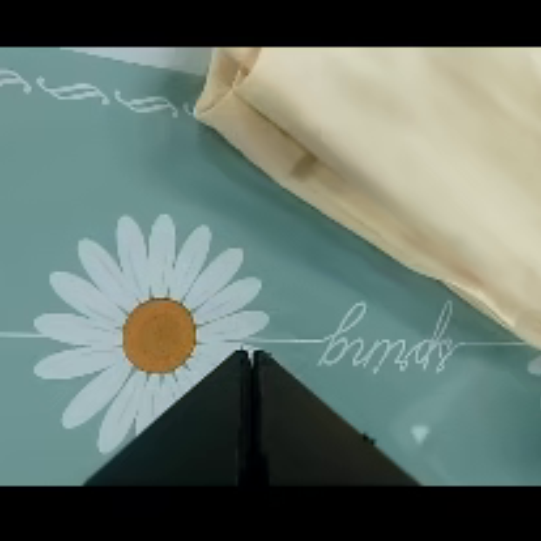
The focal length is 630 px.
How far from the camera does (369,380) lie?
365mm

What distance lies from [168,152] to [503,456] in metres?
0.290

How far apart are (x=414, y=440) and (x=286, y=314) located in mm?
118

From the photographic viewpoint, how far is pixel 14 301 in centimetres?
28.1

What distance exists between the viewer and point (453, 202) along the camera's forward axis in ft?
1.148

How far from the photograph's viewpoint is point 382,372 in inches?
14.53

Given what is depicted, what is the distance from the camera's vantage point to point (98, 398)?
0.297m

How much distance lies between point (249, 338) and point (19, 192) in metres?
0.134

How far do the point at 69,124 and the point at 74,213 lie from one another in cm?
4.1

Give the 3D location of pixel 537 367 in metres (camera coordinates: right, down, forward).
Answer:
(0.179, 0.065, 0.424)

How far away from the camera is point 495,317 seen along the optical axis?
397 millimetres

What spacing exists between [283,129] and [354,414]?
6.49 inches

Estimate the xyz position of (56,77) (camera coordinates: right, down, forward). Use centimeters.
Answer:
(-9.8, -8.9, 28.7)

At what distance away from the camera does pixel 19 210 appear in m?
0.281

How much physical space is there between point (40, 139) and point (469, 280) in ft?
0.816

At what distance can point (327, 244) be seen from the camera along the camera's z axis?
1.152 ft

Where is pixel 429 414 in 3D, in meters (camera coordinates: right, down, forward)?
(0.098, 0.088, 0.385)

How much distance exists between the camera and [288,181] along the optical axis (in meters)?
0.335
